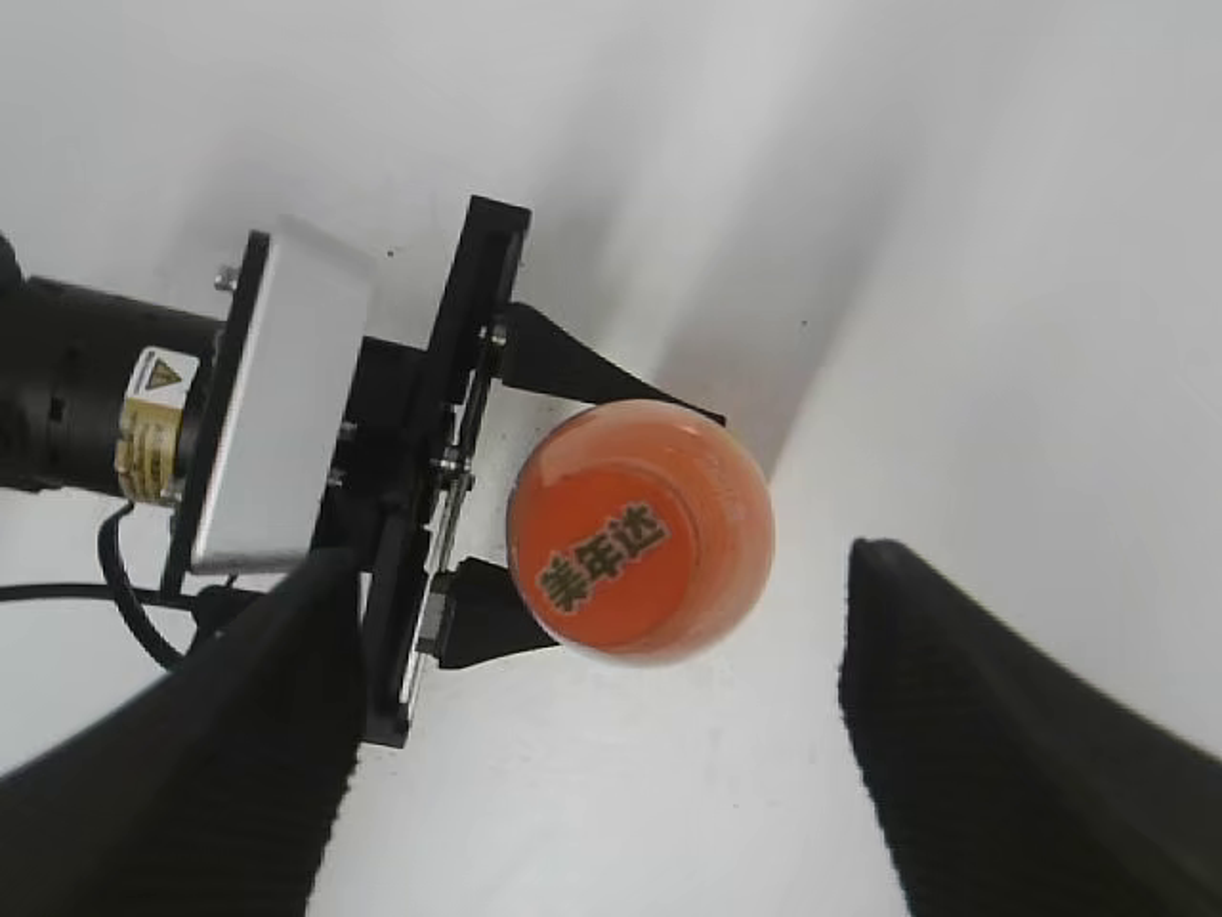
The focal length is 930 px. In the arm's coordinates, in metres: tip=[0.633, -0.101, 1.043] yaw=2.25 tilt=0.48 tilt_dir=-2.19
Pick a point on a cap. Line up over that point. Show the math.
Cap: pixel (638, 532)
Where the gripper would land: (629, 585)
Gap right in the picture ~ 0.001 m
Gap up in the picture ~ 0.008 m
Picture right, in the arm's axes = (cos(yaw), sin(yaw)) = (cos(2.25), sin(2.25)) = (-0.628, 0.778)
Picture up, in the arm's axes = (-sin(yaw), cos(yaw)) = (-0.778, -0.628)
Move = gap right * picture right + gap up * picture up = 0.001 * (-0.628, 0.778) + 0.008 * (-0.778, -0.628) = (-0.007, -0.004) m
Target = tip + move = (0.633, -0.101) + (-0.007, -0.004) = (0.626, -0.105) m
Distance to move = sqrt((-0.007)**2 + (-0.004)**2) = 0.008 m
Lined up to begin with (within 0.02 m)? 0.008 < 0.02, so yes
